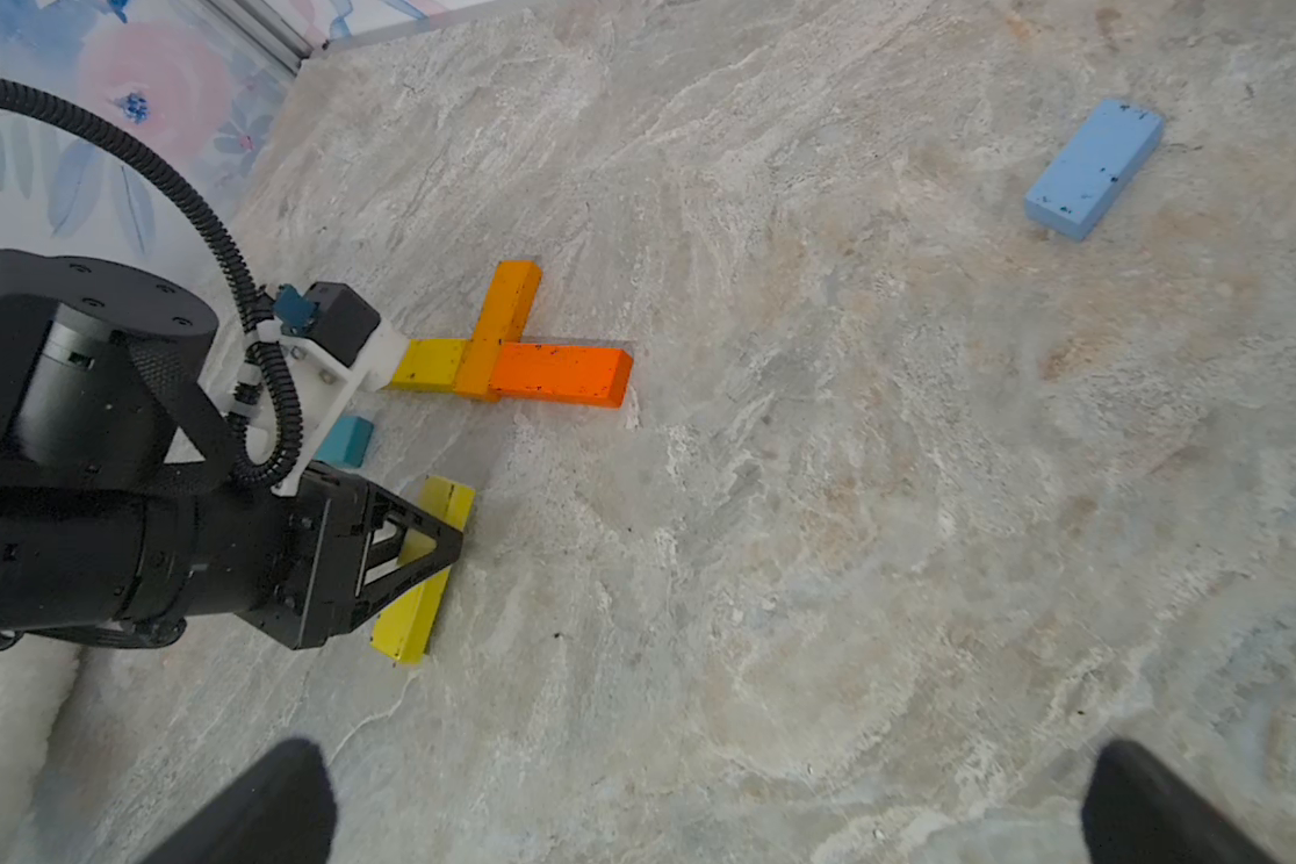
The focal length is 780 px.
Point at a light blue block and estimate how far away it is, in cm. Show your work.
Pixel: (1094, 166)
Opposite edges: (1048, 226), (1138, 108)
Span in pixels = √((1138 − 1048)² + (226 − 108)²) = 148 px
Real span ≈ 6.8 cm
Depth = focal length × real span ÷ span in pixels = 780 × 6.8 ÷ 148 = 35.8 cm
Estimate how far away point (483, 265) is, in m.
0.54
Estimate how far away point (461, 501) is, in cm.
44.8
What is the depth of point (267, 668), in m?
0.47
